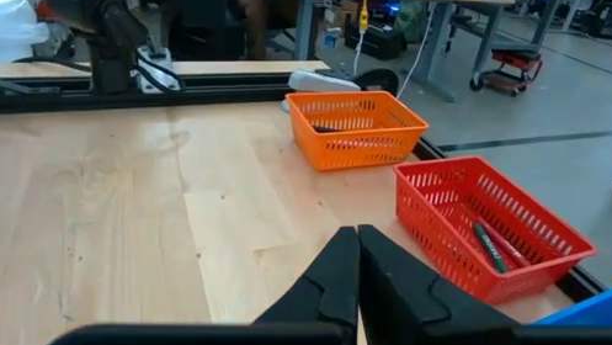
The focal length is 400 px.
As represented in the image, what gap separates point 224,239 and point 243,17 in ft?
9.057

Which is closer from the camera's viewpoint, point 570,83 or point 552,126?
point 552,126

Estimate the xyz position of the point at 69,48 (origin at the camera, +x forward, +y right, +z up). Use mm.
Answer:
(2260, -1328, 695)

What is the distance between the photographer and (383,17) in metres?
3.556

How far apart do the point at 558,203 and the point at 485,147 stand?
0.573 metres

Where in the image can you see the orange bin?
(354, 126)

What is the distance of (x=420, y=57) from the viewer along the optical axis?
10.669 ft

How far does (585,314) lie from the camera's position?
264 millimetres

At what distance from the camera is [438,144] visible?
242.7 cm

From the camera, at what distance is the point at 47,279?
303 millimetres

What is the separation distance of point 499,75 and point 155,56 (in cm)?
337.1

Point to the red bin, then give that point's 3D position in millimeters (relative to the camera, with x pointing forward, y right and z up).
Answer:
[489, 223], at (408, 191, -53)

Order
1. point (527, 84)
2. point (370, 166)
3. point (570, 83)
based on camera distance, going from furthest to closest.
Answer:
point (570, 83)
point (527, 84)
point (370, 166)

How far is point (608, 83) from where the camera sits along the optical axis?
3.944 meters

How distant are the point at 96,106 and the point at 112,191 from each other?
192 mm

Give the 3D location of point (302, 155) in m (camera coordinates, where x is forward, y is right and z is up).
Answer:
(0.496, -0.004, 0.020)

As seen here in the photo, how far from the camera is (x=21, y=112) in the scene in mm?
506

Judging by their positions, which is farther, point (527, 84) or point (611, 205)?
point (527, 84)

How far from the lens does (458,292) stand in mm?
67
